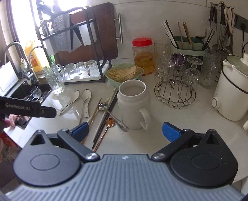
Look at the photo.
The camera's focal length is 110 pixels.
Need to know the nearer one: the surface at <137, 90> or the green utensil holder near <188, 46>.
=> The surface at <137, 90>.
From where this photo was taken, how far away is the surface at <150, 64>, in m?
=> 0.52 m.
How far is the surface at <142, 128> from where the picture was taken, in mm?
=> 327 mm.
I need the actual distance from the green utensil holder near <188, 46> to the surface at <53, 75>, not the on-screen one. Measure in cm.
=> 65 cm.
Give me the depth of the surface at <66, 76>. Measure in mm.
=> 606 mm.
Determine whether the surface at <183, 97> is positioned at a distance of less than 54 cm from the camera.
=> Yes.
